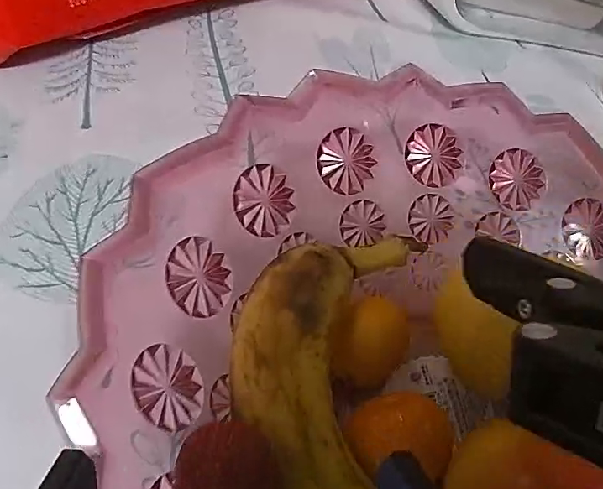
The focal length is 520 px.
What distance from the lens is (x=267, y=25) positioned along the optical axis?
347mm

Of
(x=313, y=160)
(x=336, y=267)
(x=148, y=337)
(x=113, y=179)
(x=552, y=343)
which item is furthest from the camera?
(x=113, y=179)

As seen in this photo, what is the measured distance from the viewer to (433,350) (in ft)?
0.72

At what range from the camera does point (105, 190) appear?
25.3cm

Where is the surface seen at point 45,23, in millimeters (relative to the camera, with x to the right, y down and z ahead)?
(-157, -150, 283)

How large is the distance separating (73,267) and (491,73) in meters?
0.31

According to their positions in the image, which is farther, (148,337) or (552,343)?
(148,337)

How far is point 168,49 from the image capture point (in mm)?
323

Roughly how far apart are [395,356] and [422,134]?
10.1cm

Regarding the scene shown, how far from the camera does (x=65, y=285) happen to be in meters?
0.22

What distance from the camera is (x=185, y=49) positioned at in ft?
1.06

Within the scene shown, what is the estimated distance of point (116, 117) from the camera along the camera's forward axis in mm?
283

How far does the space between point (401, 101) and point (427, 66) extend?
14.1 centimetres

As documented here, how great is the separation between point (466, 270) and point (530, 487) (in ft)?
0.23

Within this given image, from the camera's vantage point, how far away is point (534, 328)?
9.0 centimetres

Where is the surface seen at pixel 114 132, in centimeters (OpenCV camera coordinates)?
(-10.3, -6.6, 27.6)

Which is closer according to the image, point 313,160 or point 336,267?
point 336,267

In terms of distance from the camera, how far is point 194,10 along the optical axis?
13.86 inches

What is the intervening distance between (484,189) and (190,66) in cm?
19.4

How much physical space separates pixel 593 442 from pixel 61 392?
0.13 m

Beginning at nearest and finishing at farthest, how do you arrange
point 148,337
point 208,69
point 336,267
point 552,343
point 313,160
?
point 552,343
point 148,337
point 336,267
point 313,160
point 208,69

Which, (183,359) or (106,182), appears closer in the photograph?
(183,359)

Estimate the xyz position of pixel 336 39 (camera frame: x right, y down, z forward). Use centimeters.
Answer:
(2.8, -14.5, 34.5)
